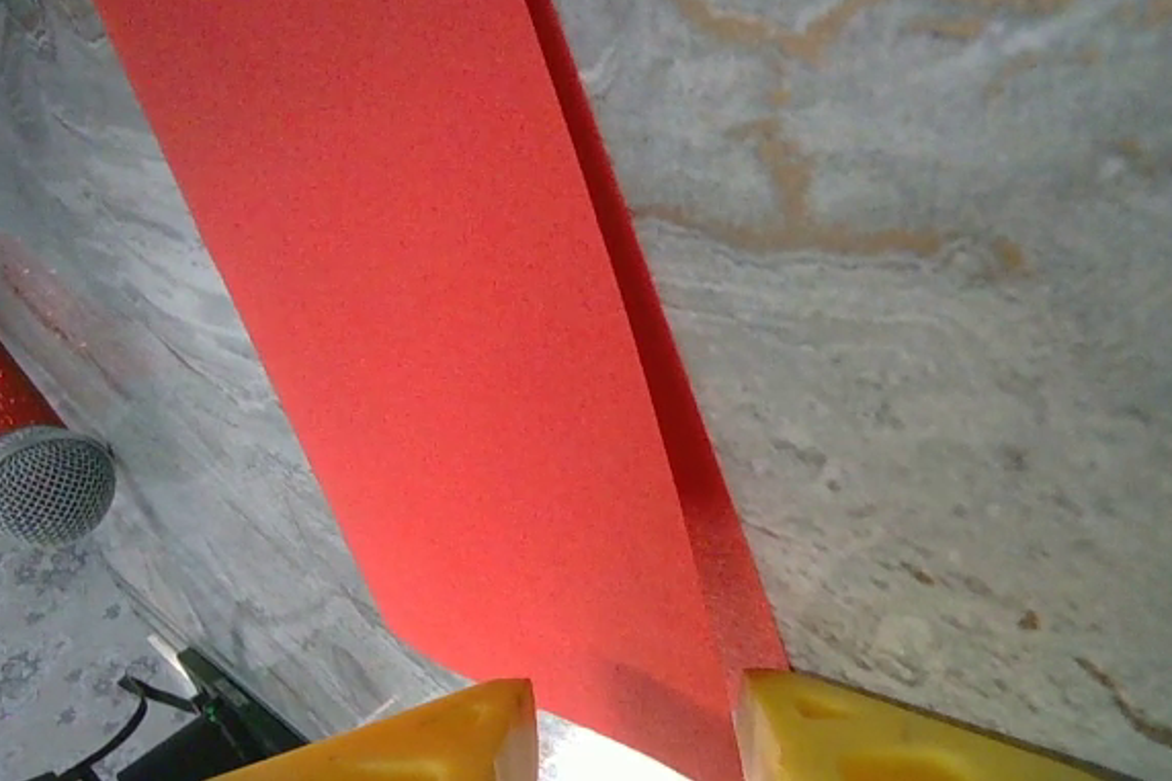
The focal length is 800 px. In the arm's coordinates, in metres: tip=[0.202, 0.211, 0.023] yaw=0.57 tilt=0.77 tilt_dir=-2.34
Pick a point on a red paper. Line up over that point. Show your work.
Red paper: pixel (437, 279)
Spot straight below the gripper: (698, 654)
Gap right in the picture ≈ -0.041 m
Gap up in the picture ≈ 0.039 m
Picture right, in the arm's axes = (cos(yaw), sin(yaw)) = (cos(0.57), sin(0.57)) = (0.842, 0.540)
Picture up, in the arm's axes = (-sin(yaw), cos(yaw)) = (-0.540, 0.842)
Move = gap right × picture right + gap up × picture up = -0.041 × (0.842, 0.540) + 0.039 × (-0.540, 0.842) = (-0.056, 0.011) m
Goal = tip + move = (0.202, 0.211) + (-0.056, 0.011) = (0.146, 0.222) m
Length of the move = √((-0.056)² + 0.011²) = 0.057 m
Lined up to begin with (within 0.02 m)? 0.057 ≥ 0.02, so no
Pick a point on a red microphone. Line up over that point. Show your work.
Red microphone: pixel (42, 478)
Spot straight below the gripper: (698, 654)
Gap right in the picture ≈ -0.312 m
Gap up in the picture ≈ -0.121 m (measured in the arm's xy plane; from this camera angle, the point appears above the landing spot)
Picture right, in the arm's axes = (cos(yaw), sin(yaw)) = (cos(0.57), sin(0.57)) = (0.842, 0.540)
Picture up, in the arm's axes = (-sin(yaw), cos(yaw)) = (-0.540, 0.842)
Move = gap right × picture right + gap up × picture up = -0.312 × (0.842, 0.540) + (-0.121) × (-0.540, 0.842) = (-0.197, -0.270) m
Goal = tip + move = (0.202, 0.211) + (-0.197, -0.270) = (0.005, -0.059) m
Length of the move = √((-0.197)² + (-0.270)²) = 0.334 m
Lined up to begin with (within 0.02 m)? 0.334 ≥ 0.02, so no
